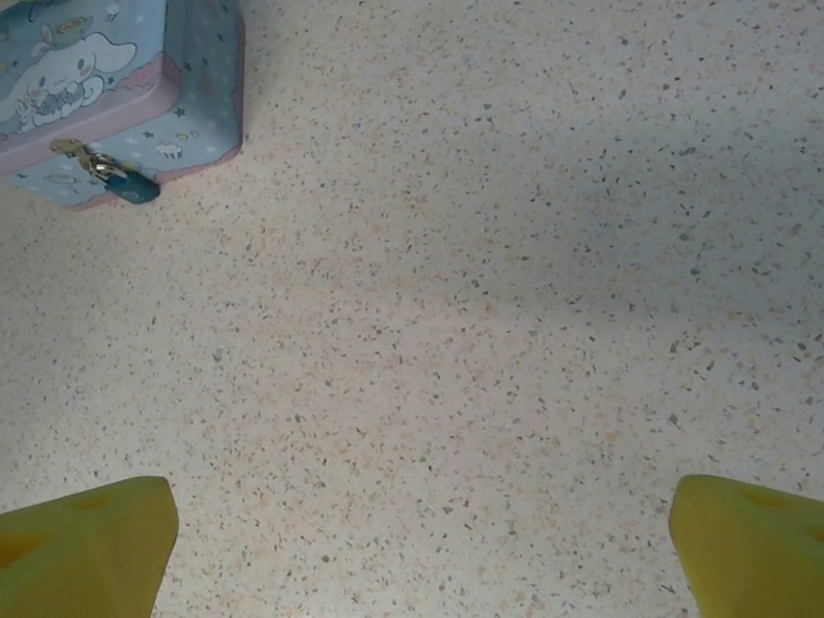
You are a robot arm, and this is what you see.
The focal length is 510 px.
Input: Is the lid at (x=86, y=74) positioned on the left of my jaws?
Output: yes
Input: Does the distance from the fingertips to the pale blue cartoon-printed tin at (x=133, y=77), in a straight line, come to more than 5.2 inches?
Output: yes
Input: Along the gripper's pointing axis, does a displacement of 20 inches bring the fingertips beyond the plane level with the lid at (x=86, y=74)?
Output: yes
